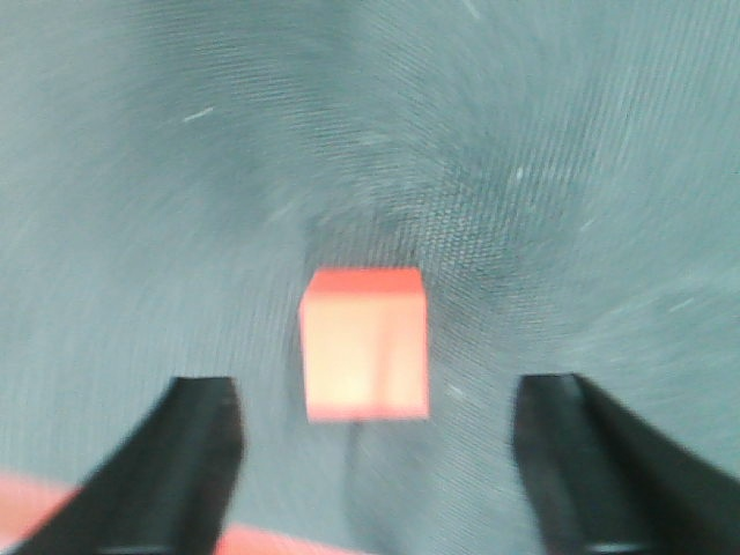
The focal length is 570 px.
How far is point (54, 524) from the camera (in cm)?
7.3
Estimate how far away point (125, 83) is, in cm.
17.1
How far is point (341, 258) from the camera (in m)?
0.184
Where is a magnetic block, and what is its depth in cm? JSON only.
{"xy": [363, 317], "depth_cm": 15.5}
